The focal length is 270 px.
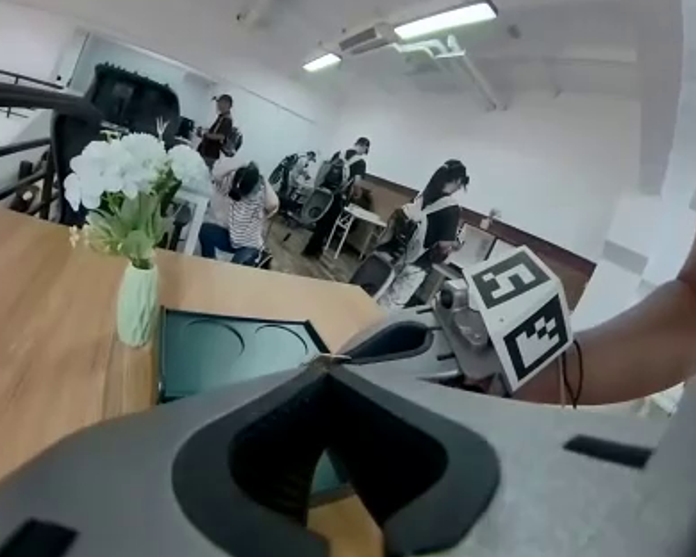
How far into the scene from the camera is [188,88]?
422.0 centimetres

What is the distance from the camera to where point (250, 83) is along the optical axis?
4.195m

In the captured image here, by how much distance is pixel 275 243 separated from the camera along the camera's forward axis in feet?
10.970

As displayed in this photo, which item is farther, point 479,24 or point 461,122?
point 461,122

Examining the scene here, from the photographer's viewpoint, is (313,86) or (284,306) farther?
(313,86)

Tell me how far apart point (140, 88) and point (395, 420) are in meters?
0.932

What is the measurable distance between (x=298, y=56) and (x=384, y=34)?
9.934 ft

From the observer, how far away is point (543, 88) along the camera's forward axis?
2363 mm

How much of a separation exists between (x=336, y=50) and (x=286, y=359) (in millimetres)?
4472

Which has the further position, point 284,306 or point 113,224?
point 284,306

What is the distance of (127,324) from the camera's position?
0.295 meters

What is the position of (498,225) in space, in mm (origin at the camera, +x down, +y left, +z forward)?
(-561, -1742, 2888)

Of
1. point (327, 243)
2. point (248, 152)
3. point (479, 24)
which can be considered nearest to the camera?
point (479, 24)

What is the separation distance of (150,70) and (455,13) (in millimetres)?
5873

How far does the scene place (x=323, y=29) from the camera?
323.7 cm

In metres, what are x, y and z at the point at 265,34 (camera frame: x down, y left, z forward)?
(-4.735, 1.540, 3.814)

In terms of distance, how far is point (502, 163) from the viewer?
2.840 metres

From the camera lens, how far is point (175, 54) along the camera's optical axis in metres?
3.340

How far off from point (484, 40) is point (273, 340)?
11.684 feet

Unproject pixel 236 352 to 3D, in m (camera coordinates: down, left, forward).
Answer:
(0.100, 0.143, 0.333)

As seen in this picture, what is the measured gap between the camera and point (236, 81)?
13.350 feet

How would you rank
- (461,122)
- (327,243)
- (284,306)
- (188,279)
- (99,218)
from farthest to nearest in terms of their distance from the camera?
(327,243), (461,122), (284,306), (188,279), (99,218)

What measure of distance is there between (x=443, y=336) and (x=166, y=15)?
6380mm
